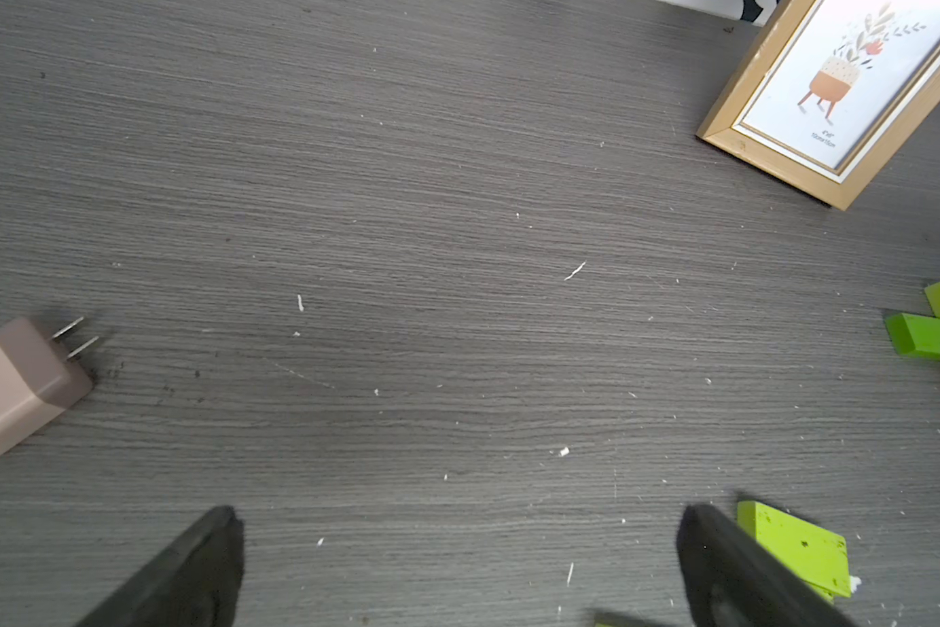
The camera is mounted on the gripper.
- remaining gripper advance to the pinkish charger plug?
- 9.4 cm
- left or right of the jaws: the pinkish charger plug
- left
